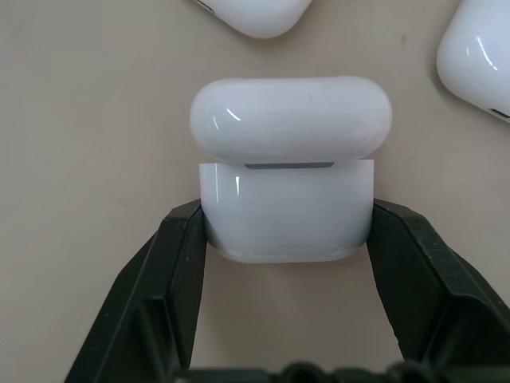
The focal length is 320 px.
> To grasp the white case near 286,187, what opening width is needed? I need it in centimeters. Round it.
5
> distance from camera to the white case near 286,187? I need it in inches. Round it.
3
